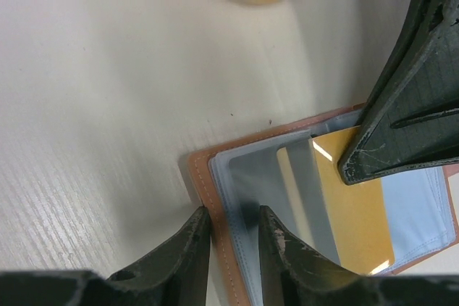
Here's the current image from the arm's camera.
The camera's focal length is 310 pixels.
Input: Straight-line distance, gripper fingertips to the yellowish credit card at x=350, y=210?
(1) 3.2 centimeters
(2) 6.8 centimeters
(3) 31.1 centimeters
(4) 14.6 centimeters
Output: 2
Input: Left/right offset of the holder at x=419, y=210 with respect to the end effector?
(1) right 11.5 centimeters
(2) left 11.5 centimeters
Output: 1
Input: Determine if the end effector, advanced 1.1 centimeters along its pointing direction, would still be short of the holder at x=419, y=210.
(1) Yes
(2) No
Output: 1
